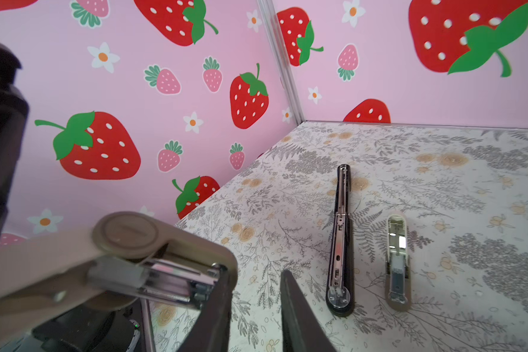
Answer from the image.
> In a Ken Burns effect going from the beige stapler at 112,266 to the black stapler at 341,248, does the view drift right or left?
right
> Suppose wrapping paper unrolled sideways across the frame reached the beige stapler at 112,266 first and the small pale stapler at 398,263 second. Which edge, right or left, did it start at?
left
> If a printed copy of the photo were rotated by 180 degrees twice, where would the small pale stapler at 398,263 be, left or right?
right
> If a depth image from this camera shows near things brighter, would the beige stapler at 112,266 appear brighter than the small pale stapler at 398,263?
yes
